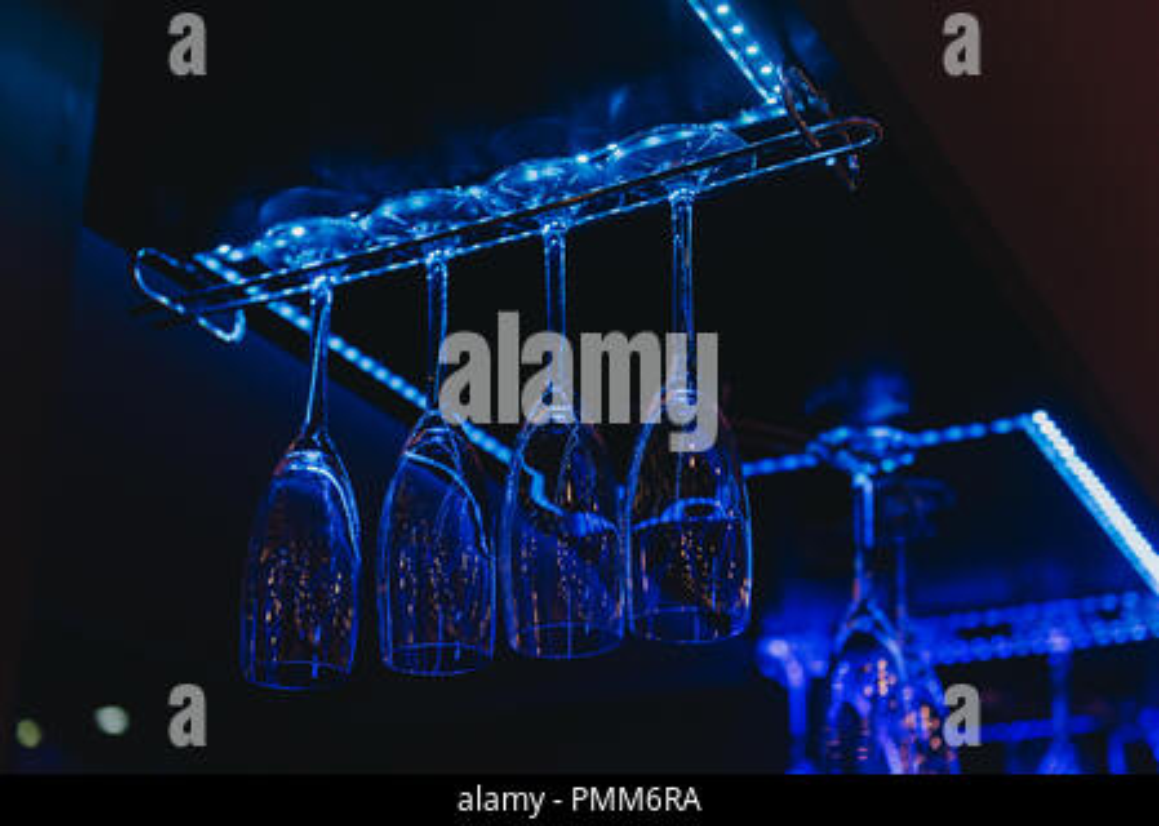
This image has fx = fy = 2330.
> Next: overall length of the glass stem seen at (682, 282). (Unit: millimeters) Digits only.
87
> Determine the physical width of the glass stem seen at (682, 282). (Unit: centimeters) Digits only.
0.8
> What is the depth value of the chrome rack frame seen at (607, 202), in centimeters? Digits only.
100.9
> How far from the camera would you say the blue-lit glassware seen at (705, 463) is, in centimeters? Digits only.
96.8
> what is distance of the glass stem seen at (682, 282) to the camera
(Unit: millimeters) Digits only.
967
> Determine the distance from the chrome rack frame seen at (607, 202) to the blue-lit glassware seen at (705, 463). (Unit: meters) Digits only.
0.126
